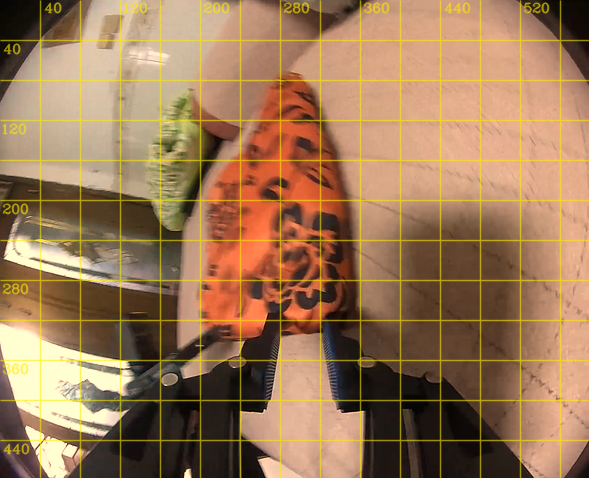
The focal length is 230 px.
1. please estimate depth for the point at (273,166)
18cm
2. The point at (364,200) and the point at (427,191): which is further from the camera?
the point at (364,200)
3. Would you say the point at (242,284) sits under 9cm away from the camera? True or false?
false
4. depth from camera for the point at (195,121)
56cm
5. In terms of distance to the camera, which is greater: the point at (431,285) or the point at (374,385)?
the point at (431,285)
